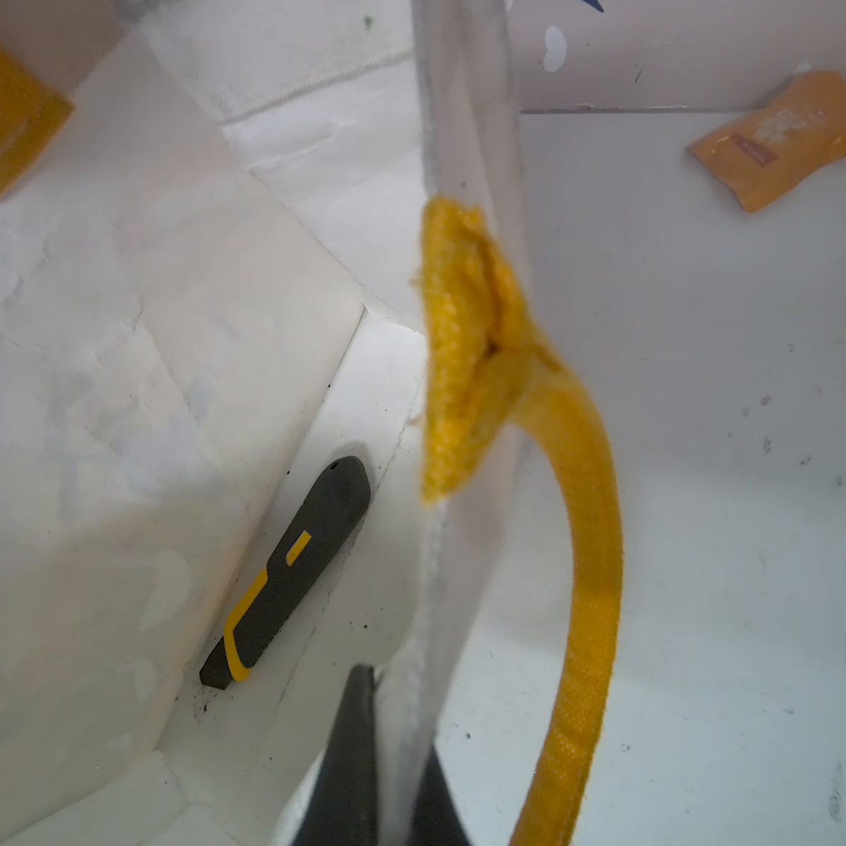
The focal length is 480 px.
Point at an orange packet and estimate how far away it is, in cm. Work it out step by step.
Position in the image: (820, 121)
Edge pixels: (771, 102), (810, 174)
Apparent span = sqrt((810 - 771)**2 + (174 - 102)**2) = 82 px
Actual span ~ 5.2 cm
Depth = focal length * actual span / apparent span = 480 * 5.2 / 82 = 30.4 cm
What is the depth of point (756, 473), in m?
0.256
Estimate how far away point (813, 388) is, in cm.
26.2
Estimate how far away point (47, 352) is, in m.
0.189
